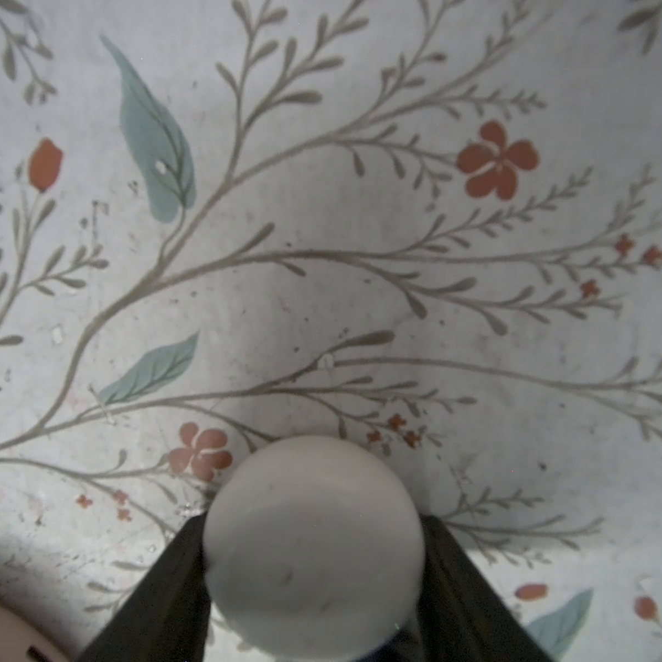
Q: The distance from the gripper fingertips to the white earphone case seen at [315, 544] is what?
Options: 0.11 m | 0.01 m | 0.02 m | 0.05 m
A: 0.02 m
